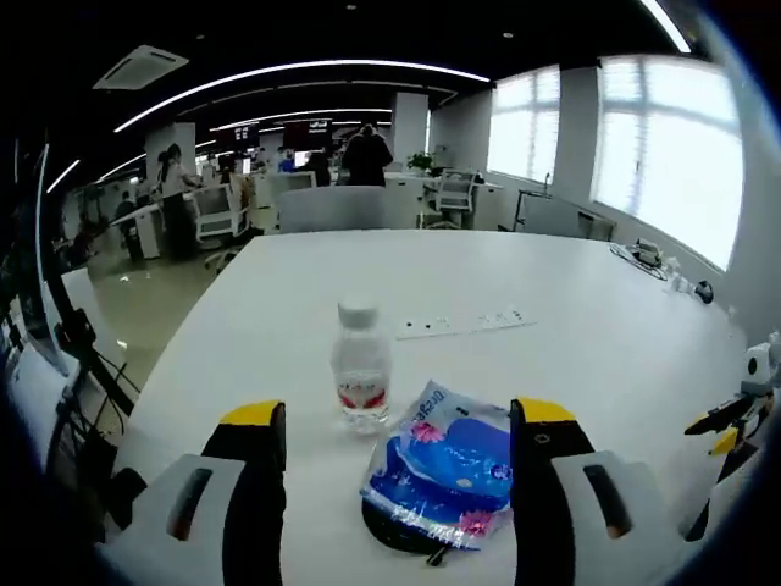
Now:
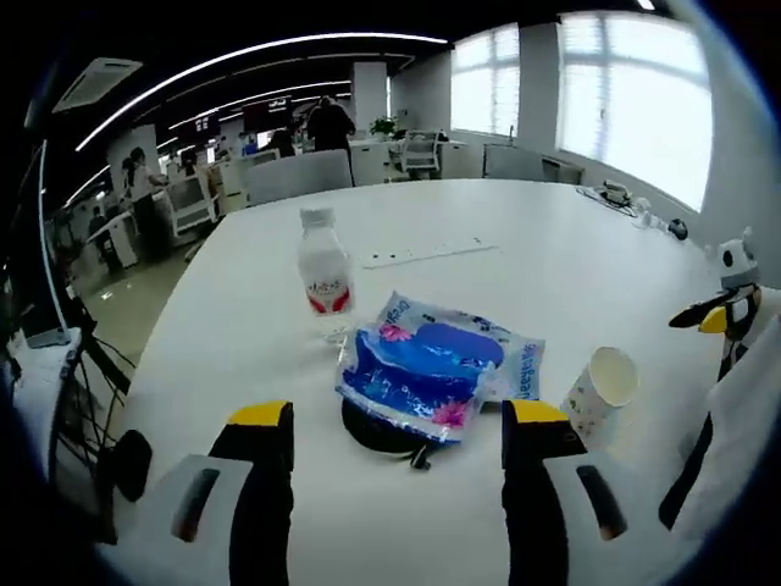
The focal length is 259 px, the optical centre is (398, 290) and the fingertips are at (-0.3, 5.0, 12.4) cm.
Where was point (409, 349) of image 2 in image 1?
[441, 456]
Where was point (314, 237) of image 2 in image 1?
[351, 336]
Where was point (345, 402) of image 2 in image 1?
[369, 502]
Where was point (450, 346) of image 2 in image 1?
[482, 448]
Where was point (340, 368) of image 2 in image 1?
[368, 474]
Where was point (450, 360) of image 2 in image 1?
[481, 470]
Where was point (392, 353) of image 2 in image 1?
[424, 462]
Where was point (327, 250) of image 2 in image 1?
[366, 353]
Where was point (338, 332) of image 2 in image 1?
[366, 420]
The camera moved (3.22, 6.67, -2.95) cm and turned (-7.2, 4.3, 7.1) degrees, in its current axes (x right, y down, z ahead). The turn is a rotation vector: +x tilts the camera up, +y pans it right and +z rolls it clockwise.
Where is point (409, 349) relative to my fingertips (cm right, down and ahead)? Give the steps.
In image 1: (441, 456)
Lens distortion: too large to triangulate
Depth by eye ≈ 26.5 cm
Right of the camera ≈ 1.2 cm
Down from the camera ≈ 6.2 cm
Offset = (right, down, depth) - fingertips = (1.2, 6.2, 26.5) - (-0.3, 5.0, 12.4) = (1.5, 1.2, 14.1) cm
Between the fingers? no
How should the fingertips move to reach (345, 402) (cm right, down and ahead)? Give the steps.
In image 1: (369, 502)
Lens distortion: too large to triangulate
Depth by eye ≈ 24.0 cm
Right of the camera ≈ -5.3 cm
Down from the camera ≈ 11.3 cm
Offset = (right, down, depth) - fingertips = (-5.3, 11.3, 24.0) - (-0.3, 5.0, 12.4) = (-5.0, 6.3, 11.6) cm
Between the fingers? no
